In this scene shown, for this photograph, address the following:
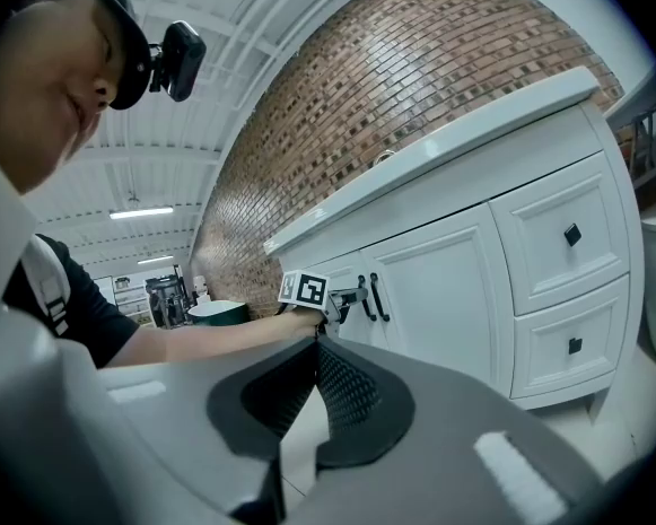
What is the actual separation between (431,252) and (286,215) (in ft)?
3.82

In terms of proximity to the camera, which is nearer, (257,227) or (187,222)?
(257,227)

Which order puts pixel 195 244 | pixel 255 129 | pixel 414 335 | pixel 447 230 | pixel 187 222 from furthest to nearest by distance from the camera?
pixel 195 244 → pixel 187 222 → pixel 255 129 → pixel 414 335 → pixel 447 230

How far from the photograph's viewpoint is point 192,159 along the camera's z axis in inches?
71.42

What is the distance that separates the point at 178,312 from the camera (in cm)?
374.8

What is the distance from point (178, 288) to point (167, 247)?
139.2cm

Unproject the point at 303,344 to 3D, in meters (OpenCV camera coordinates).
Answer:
(-0.014, 0.050, 0.097)

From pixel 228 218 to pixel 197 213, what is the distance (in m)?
1.98

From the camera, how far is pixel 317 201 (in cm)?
105.6

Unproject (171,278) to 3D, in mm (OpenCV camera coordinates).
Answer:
(-4289, 488, 3622)

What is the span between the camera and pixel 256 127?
1.34 meters

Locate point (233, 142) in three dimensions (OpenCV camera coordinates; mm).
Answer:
(-1211, -1547, 1721)

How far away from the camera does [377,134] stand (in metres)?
0.72

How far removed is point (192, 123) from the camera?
54.96 inches

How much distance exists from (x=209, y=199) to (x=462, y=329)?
3631 mm

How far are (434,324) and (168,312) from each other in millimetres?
6045

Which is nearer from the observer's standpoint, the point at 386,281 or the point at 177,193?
the point at 386,281

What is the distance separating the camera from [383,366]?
0.07 meters

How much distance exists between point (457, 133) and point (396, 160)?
12.0cm

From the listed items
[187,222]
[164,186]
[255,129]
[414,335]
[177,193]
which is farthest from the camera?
[187,222]

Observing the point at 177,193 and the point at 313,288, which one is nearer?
the point at 313,288

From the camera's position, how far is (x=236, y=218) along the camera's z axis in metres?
1.91

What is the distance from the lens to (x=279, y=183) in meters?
1.27
